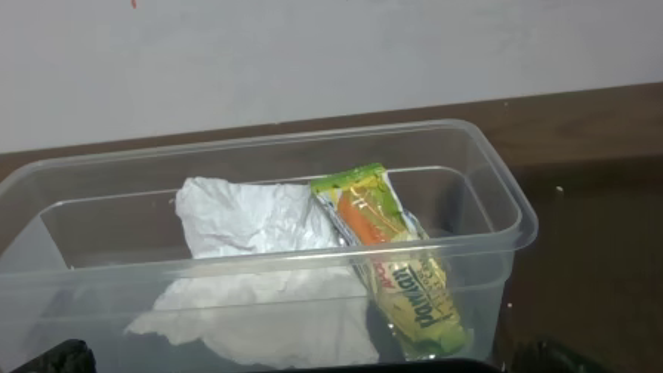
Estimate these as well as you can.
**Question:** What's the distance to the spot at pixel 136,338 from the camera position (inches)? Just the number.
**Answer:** 10.0

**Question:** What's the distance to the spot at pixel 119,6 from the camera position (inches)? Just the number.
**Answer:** 21.5

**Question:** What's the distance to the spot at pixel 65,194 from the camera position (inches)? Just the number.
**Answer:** 13.3

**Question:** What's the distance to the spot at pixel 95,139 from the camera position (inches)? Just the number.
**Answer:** 24.7

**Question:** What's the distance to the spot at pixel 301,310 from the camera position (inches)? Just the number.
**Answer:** 9.8

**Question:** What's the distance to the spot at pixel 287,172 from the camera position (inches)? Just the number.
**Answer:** 13.4

